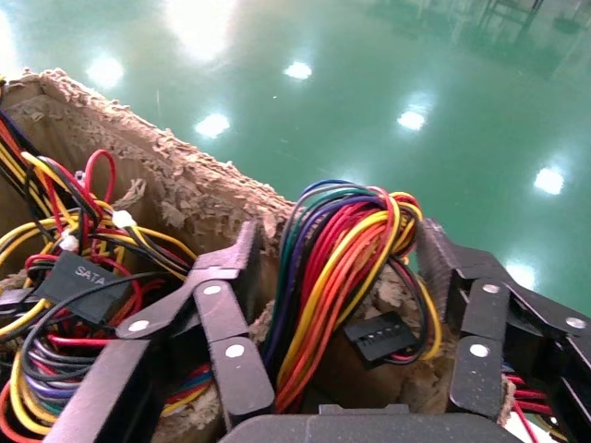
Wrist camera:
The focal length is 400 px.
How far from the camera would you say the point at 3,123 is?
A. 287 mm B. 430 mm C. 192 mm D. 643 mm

C

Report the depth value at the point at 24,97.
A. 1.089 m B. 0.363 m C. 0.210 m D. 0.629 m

C

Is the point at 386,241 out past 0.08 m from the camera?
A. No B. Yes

B

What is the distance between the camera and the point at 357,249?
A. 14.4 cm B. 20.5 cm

A

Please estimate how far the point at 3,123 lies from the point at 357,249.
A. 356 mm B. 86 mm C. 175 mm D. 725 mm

C

